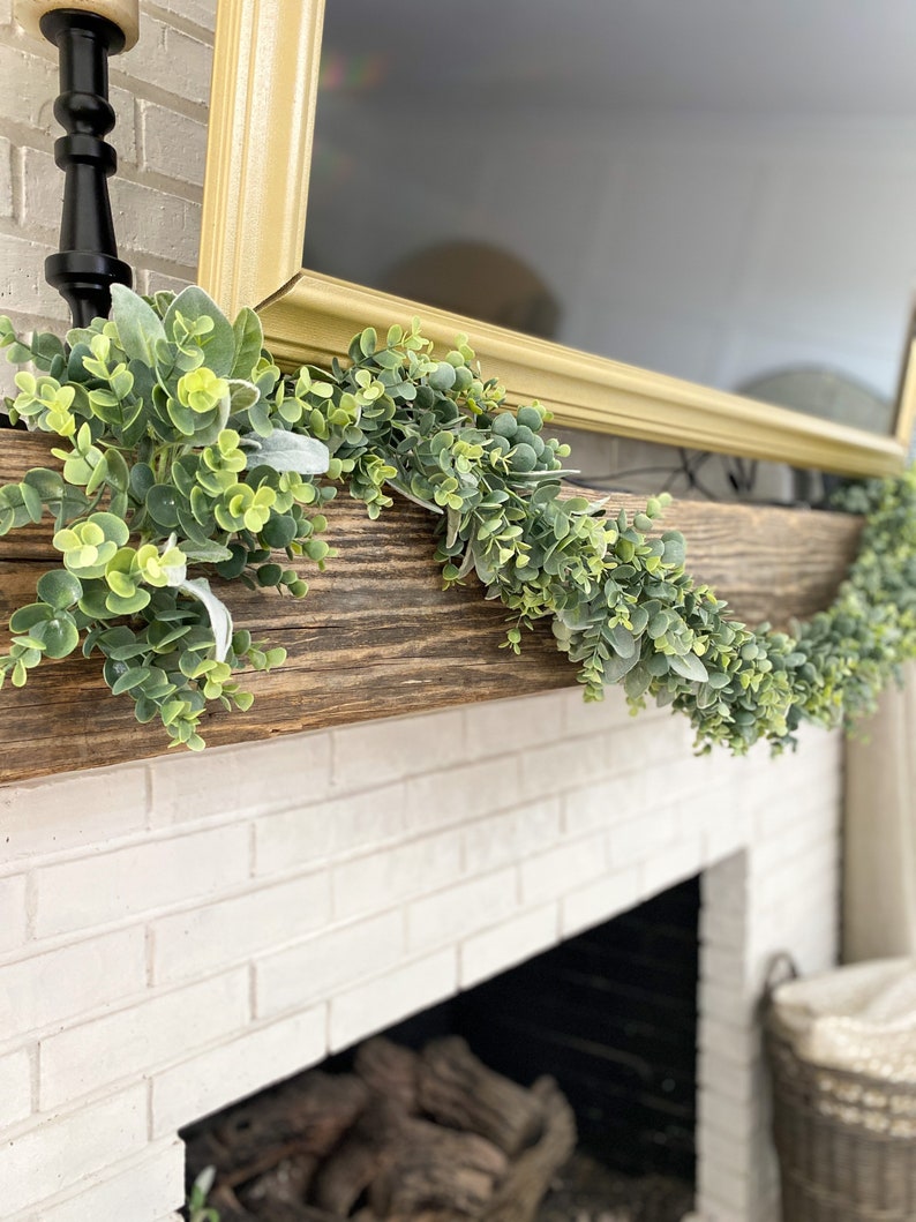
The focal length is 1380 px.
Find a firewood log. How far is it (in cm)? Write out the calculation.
Pixel: (477, 1096)
Edge pixels: (420, 1058), (537, 1138)
Span in pixels = √((537 − 420)² + (1138 − 1058)²) = 142 px
True span ≈ 18.7 cm
Distance = focal length × true span ÷ span in pixels = 1380 × 18.7 ÷ 142 = 181.7 cm
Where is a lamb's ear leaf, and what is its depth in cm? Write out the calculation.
Pixel: (288, 454)
Edge pixels: (242, 440), (330, 458)
Span in pixels = √((330 − 242)² + (458 − 440)²) = 90 px
True span ≈ 5.7 cm
Distance = focal length × true span ÷ span in pixels = 1380 × 5.7 ÷ 90 = 87.4 cm
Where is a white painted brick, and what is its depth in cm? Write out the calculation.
Pixel: (141, 878)
Edge pixels: (38, 906), (248, 849)
Span in pixels = √((248 − 38)² + (906 − 849)²) = 218 px
True span ≈ 17.9 cm
Distance = focal length × true span ÷ span in pixels = 1380 × 17.9 ÷ 218 = 113.3 cm
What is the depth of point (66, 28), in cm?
96.5
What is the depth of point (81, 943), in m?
1.099
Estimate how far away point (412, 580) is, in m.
1.034
